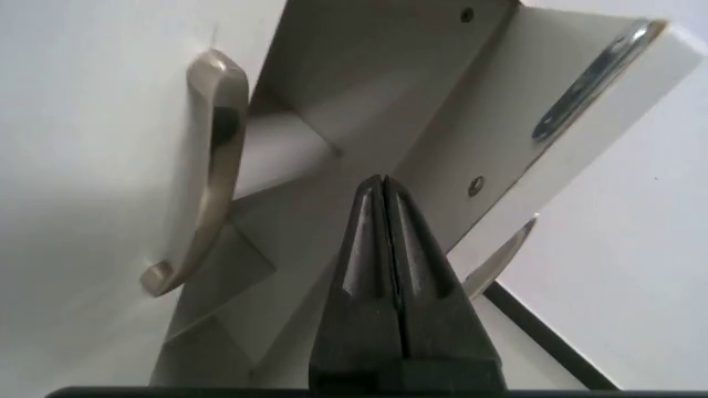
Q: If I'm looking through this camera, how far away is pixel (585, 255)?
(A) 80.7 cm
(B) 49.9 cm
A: A
